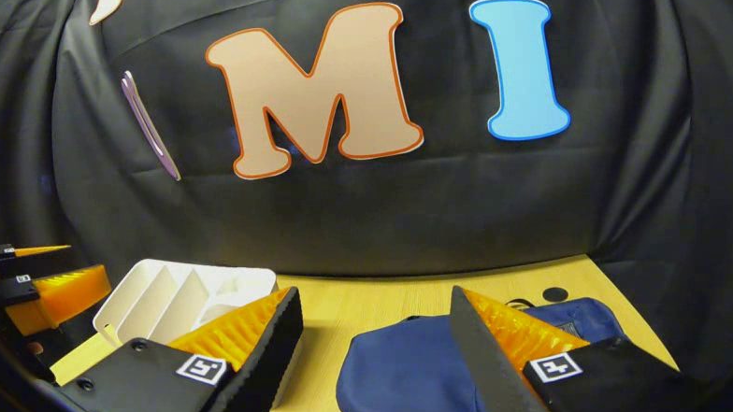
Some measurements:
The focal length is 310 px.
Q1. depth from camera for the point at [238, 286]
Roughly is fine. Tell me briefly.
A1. From the lens, the point at [238, 286] is about 44 centimetres away.

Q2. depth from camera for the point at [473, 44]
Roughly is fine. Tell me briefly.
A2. From the lens, the point at [473, 44] is about 40 centimetres away.

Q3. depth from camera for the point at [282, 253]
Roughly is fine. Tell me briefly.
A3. From the lens, the point at [282, 253] is about 65 centimetres away.

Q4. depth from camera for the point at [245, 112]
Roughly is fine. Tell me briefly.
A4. From the lens, the point at [245, 112] is about 47 centimetres away.

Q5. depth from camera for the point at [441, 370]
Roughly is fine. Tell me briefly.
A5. From the lens, the point at [441, 370] is about 33 centimetres away.

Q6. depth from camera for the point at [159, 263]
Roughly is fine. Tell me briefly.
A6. From the lens, the point at [159, 263] is about 45 centimetres away.

